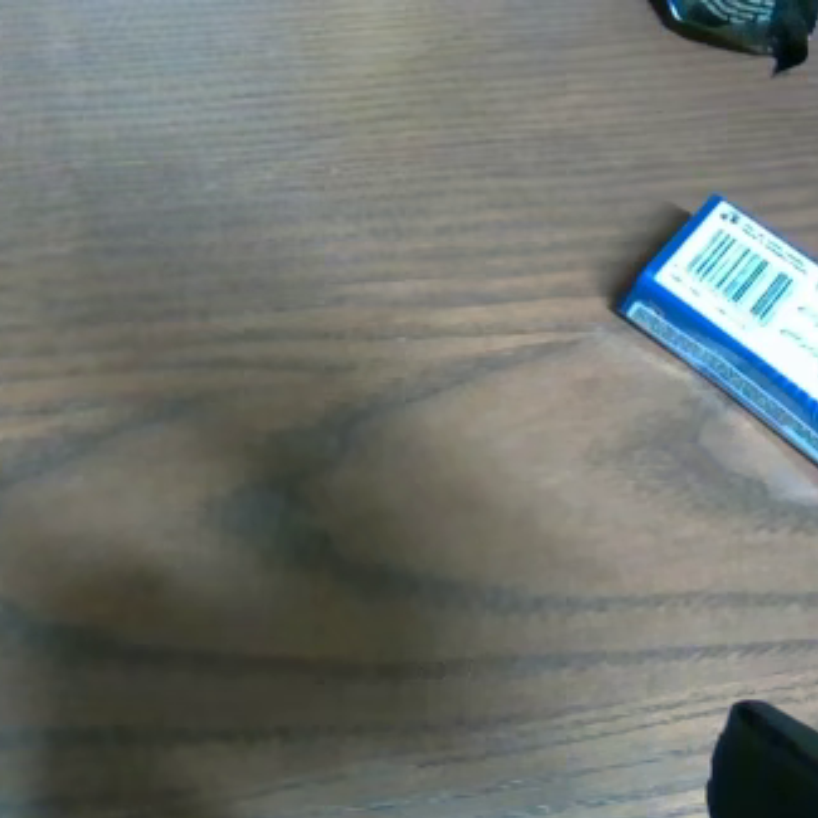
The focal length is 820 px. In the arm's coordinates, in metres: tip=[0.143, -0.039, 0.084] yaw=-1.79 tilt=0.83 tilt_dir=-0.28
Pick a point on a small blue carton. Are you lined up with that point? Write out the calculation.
Small blue carton: at (791, 338)
Spot straight below the gripper: (300, 757)
Gap right in the image ≈ 0.121 m
Gap up in the image ≈ 0.099 m
Image right, in the arm's axes = (cos(yaw), sin(yaw)) = (cos(-1.79), sin(-1.79)) = (-0.217, -0.976)
Image up, in the arm's axes = (-sin(yaw), cos(yaw)) = (0.976, -0.217)
Move = gap right * image right + gap up * image up = 0.121 * (-0.217, -0.976) + 0.099 * (0.976, -0.217) = (0.070, -0.140) m
Goal = tip + move = (0.143, -0.039) + (0.070, -0.140) = (0.213, -0.179) m
Distance to move = sqrt(0.070^2 + (-0.140)^2) = 0.157 m
Lined up (within 0.02 m)? 0.157 >= 0.02, so no
